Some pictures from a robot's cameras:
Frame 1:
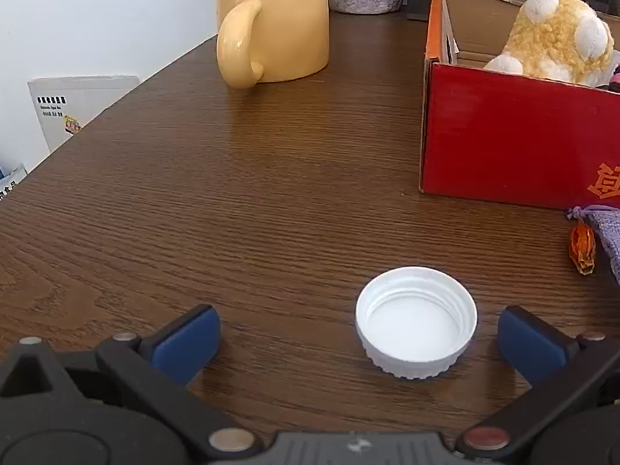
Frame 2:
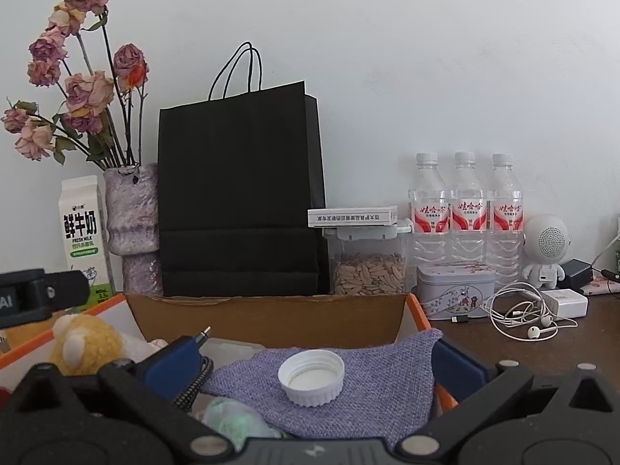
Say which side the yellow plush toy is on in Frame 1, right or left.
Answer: Right.
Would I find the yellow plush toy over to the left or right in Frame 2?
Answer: Left.
